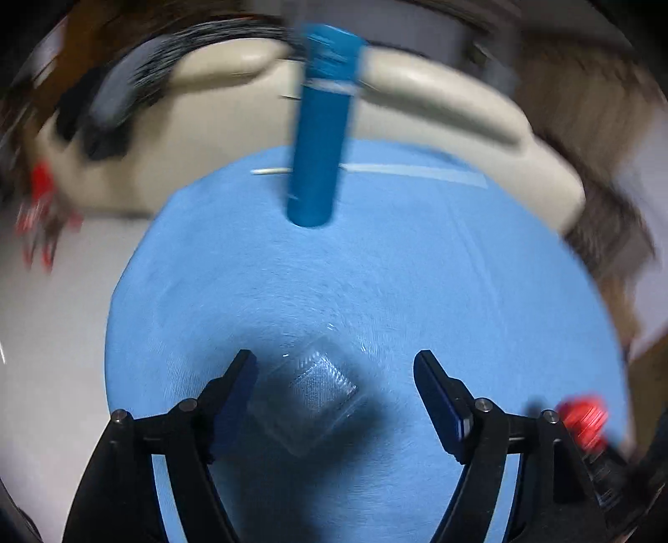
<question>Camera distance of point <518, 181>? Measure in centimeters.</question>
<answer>about 57.5cm</answer>
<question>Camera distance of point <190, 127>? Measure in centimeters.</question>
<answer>about 57.9cm</answer>
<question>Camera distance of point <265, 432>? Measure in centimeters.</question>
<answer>about 15.2cm</answer>
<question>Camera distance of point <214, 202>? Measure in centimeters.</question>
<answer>about 30.1cm</answer>
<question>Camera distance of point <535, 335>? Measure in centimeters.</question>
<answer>about 24.7cm</answer>
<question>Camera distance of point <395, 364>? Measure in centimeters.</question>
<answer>about 20.2cm</answer>
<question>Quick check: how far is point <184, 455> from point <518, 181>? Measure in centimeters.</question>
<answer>about 87.1cm</answer>
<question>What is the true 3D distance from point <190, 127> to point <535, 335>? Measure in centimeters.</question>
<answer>about 93.7cm</answer>
